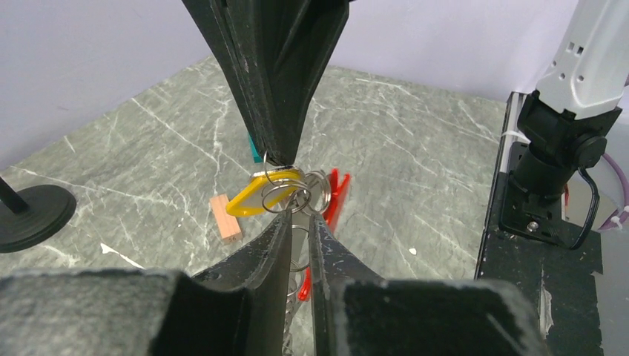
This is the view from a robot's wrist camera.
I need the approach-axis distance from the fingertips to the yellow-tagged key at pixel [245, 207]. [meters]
0.006 m
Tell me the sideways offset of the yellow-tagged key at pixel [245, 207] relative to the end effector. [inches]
left: 1.0 in
